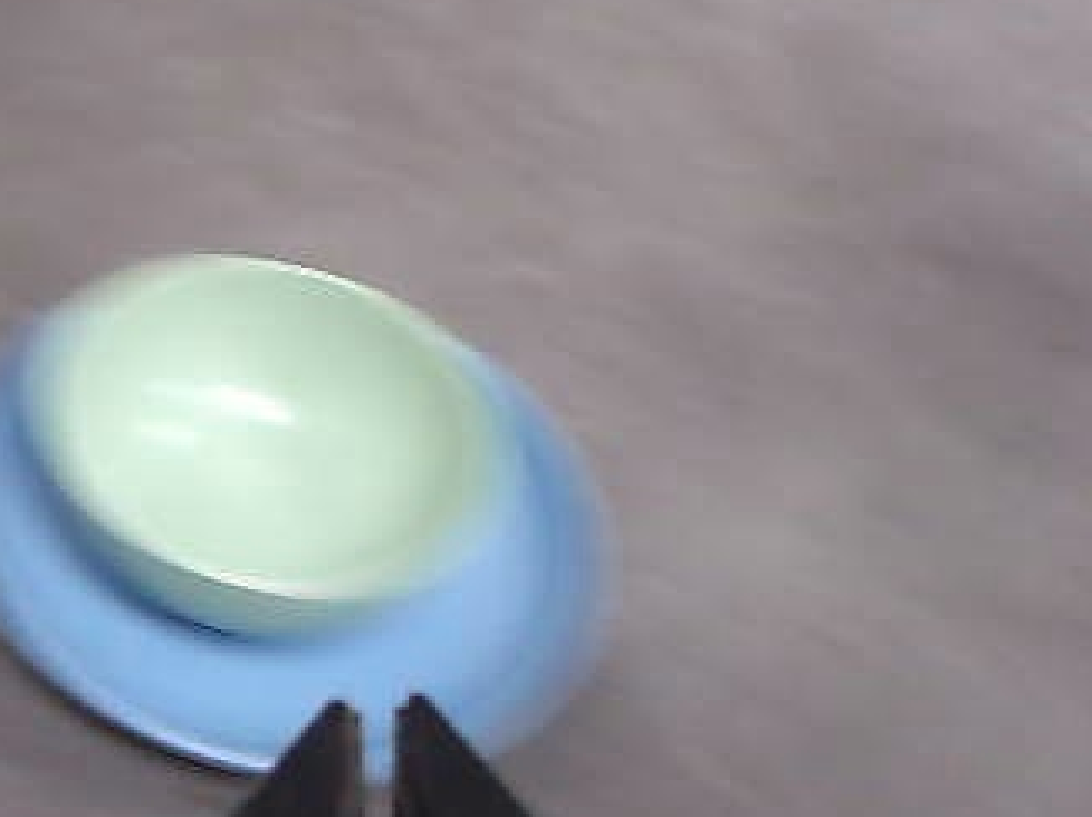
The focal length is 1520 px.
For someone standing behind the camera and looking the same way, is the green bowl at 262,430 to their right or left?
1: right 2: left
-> 2
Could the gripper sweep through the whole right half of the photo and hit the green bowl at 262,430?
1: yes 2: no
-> 2
